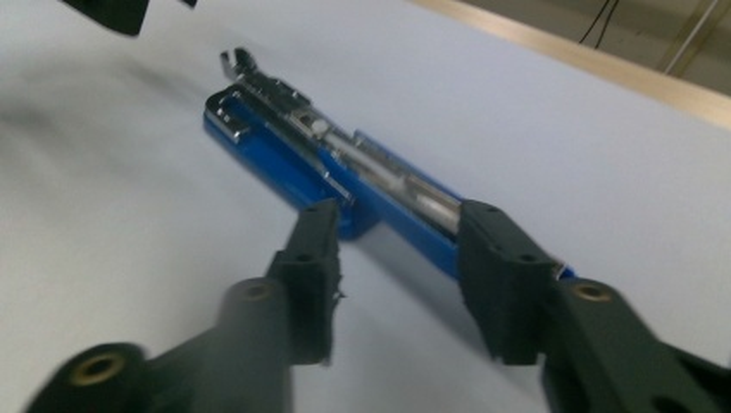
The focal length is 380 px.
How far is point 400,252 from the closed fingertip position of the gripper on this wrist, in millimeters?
63

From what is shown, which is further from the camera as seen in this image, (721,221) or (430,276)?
(721,221)

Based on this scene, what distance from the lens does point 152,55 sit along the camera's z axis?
0.955ft

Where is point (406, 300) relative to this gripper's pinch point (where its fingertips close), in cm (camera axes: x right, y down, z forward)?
(0.8, 3.3, 4.4)

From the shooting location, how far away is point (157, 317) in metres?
0.148

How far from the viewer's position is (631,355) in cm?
5.2

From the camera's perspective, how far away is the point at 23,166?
0.668 ft

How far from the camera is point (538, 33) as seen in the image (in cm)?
39.3

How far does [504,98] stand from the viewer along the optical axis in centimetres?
26.5

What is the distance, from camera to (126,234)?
175mm

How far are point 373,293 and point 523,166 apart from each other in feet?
0.398

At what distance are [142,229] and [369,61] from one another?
8.05 inches

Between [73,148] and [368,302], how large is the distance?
19.4 cm

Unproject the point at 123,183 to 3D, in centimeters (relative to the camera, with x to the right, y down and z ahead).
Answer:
(-12.8, -1.2, 19.7)

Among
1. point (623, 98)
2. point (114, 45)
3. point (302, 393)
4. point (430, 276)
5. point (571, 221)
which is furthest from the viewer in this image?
point (114, 45)

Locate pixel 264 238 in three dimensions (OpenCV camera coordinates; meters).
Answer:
(-0.047, 0.015, 0.176)

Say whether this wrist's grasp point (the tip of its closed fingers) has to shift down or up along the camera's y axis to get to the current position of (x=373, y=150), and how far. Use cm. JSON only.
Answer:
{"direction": "up", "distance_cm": 3.2}

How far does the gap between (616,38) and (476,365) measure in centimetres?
139.9

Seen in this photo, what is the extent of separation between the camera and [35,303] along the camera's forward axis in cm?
15.0

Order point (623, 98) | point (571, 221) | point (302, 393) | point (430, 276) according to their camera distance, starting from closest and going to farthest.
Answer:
point (302, 393) → point (430, 276) → point (571, 221) → point (623, 98)

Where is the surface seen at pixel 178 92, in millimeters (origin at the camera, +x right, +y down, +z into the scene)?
(-129, -79, 258)

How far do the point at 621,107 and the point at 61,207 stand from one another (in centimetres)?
34.7

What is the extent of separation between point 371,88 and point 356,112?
3.2 centimetres

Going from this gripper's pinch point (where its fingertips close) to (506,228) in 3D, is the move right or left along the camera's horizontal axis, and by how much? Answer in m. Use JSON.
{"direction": "right", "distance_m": 0.022}

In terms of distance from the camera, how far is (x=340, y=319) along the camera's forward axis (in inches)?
5.92

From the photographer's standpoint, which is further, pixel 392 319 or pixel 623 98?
pixel 623 98

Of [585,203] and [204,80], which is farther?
[204,80]
